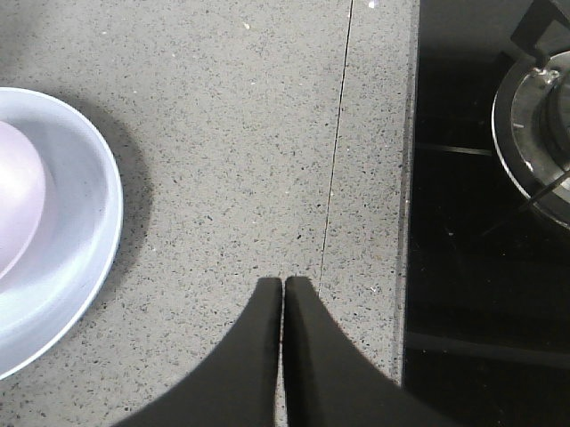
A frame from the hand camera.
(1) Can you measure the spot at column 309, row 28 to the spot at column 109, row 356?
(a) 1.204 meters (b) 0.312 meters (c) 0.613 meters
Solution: b
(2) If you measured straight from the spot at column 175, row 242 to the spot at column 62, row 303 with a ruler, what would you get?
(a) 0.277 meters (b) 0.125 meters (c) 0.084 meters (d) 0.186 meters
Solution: c
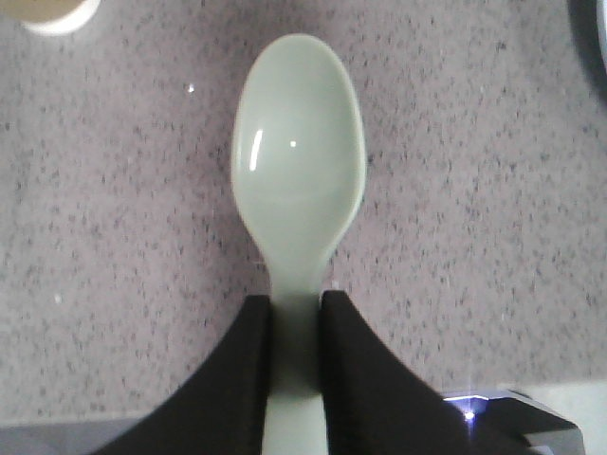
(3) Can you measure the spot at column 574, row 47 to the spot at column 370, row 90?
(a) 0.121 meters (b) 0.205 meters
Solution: a
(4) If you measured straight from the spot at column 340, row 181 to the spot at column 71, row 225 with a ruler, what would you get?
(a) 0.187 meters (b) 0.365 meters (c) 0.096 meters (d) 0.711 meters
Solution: a
